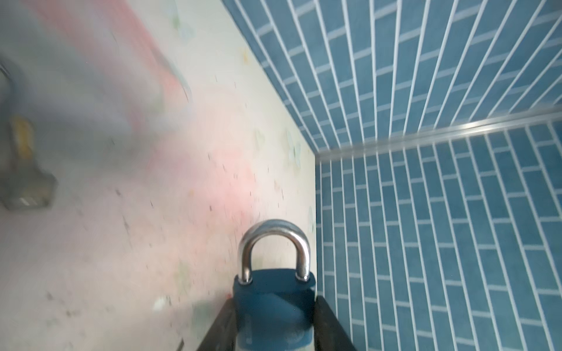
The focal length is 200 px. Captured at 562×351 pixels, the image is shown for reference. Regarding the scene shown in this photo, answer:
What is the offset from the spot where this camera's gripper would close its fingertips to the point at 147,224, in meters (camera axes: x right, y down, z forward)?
(-0.114, -0.023, 0.085)

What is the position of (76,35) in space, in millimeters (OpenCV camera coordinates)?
(-146, -110, 147)

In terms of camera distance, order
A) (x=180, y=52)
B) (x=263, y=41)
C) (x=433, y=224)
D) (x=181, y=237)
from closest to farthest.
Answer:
1. (x=181, y=237)
2. (x=180, y=52)
3. (x=263, y=41)
4. (x=433, y=224)

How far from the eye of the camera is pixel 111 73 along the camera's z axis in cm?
16.5

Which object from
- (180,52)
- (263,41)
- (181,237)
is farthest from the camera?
(263,41)

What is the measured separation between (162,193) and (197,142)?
74 mm

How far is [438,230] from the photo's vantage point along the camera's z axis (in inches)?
22.63

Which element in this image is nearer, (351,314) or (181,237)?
(181,237)

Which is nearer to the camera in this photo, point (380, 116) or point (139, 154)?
point (139, 154)

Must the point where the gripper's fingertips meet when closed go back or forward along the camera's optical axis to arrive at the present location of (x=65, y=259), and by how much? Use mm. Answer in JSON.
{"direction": "forward", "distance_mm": 36}

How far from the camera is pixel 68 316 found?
0.13 m

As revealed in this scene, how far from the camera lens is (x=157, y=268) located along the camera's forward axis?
0.18 meters

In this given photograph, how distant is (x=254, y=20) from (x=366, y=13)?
0.20 meters

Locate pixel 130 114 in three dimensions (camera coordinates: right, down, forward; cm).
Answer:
(-12.7, -6.4, 17.5)

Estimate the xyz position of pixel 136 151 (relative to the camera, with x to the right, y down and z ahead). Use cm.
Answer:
(-12.3, -3.4, 17.7)

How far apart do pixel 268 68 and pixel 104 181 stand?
41.9cm

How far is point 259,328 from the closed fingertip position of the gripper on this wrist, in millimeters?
11

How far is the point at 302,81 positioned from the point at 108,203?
46.7 centimetres

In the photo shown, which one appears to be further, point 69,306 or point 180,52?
point 180,52

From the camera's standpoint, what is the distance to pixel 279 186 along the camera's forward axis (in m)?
0.44

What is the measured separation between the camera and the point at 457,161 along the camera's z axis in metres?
0.60

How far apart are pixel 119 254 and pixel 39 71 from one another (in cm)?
12.7

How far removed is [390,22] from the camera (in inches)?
14.07

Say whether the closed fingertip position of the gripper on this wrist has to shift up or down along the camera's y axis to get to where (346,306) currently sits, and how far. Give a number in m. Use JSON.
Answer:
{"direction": "down", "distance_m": 0.292}

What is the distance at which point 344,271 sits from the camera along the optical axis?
661mm

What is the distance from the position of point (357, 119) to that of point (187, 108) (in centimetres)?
53.1

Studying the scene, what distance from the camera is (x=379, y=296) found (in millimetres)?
598
